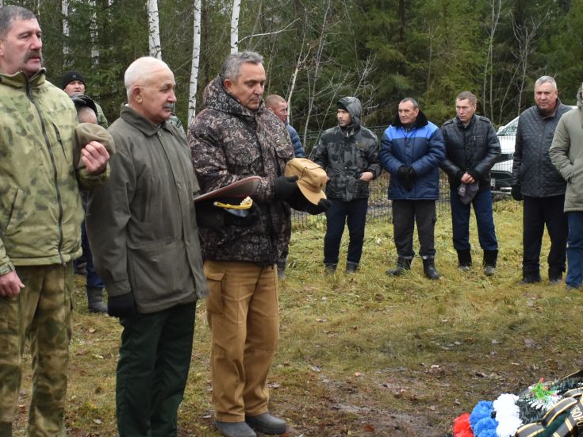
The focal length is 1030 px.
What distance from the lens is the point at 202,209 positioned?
19.6ft

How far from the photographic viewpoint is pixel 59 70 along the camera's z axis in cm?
2075

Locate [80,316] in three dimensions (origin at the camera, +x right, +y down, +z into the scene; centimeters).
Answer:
(-203, 94, 987)

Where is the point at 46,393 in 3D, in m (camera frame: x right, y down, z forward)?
(-1.25, 0.89, 5.20)

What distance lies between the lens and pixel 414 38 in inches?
1003

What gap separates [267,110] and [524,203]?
5.55 meters

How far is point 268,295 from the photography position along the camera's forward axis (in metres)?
6.19

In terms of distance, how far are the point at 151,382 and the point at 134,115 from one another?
1465 millimetres

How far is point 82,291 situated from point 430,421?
5.28 m

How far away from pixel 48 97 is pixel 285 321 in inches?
202

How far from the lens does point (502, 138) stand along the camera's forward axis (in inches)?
889

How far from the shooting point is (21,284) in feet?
15.9

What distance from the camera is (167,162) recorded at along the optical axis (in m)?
5.61

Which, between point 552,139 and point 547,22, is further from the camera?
point 547,22

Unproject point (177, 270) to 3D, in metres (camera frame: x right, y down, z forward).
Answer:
(-0.62, 0.29, 5.55)

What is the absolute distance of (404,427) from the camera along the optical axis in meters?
6.76

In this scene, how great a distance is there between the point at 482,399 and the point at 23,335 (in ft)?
12.5

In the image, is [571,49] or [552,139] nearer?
[552,139]

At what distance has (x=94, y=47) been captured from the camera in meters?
19.4

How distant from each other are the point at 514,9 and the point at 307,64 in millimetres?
12954
